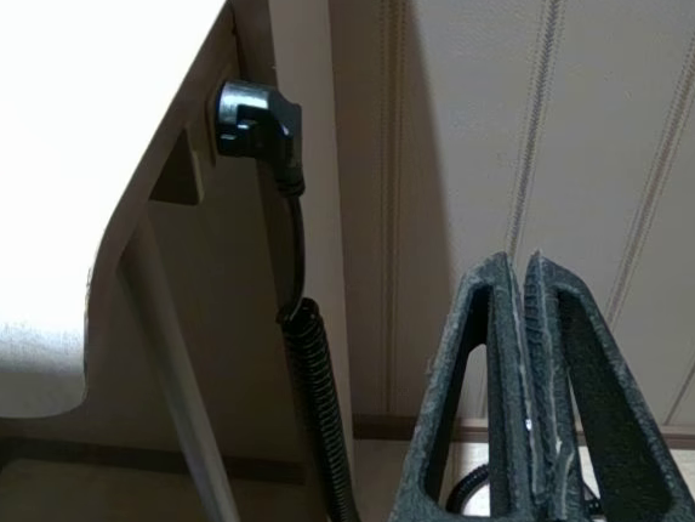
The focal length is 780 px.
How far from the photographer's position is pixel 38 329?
30.1cm

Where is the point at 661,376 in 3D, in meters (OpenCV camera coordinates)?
(0.412, 0.151, 0.985)

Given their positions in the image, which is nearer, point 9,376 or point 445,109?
point 9,376

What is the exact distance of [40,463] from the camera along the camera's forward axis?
1131mm

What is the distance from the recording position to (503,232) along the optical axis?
32.03 inches

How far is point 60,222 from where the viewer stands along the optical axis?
0.31m

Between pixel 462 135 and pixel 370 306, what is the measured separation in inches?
11.07

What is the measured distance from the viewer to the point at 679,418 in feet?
3.46

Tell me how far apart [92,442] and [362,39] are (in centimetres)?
75.0

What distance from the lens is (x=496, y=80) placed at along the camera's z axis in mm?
675

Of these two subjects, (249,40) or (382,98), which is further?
(382,98)

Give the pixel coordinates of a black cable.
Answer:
[309,353]

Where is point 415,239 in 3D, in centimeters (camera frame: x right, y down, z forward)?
(7.3, -2.3, 83.6)

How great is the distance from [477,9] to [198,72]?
307 mm

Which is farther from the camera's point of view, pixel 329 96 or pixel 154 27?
pixel 329 96

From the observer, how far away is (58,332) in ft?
0.98

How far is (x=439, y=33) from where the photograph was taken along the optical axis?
646 mm

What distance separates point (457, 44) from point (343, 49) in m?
0.09
